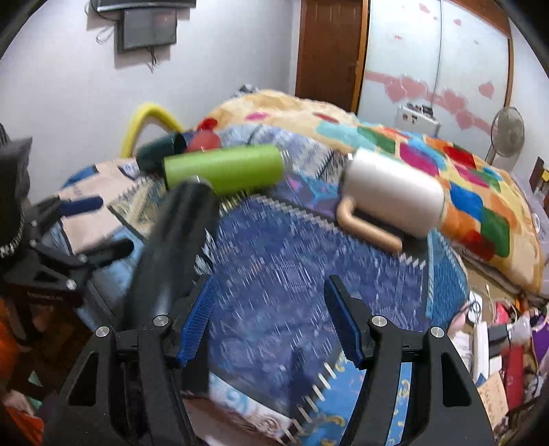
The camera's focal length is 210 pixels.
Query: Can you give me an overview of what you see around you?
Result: You are looking across a cluttered room at a broad surface covered in patterned, colourful cloth, with green, black and white rounded objects lying on it. Black gripper fingers reach in from the bottom of the view, and another dark mechanical device is at the left edge. Behind are a pale wall, a brown wooden panel, decorated door panels and a round fan, with a jumble of small items at the lower right.
Query: What's the depth of the point at (327, 376) in this frame, in inches? A rough figure will do. Use a full sentence.
Result: In this image, the depth of the point at (327, 376) is roughly 5in.
Query: How far from the camera would you say the white mug at (395, 196) is, in inches? A rough figure will do. Use a full sentence.
Result: Looking through the camera, the white mug at (395, 196) is about 9in away.
Query: Looking at this photo, what's the depth of the point at (155, 144), in inches? A rough figure will do. Use a full sentence.
Result: From where the picture was taken, the point at (155, 144) is about 12in away.
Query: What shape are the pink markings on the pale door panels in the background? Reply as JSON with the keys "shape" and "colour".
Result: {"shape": "heart", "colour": "pink"}
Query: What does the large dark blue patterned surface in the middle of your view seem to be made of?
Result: It seems to be made of fabric.
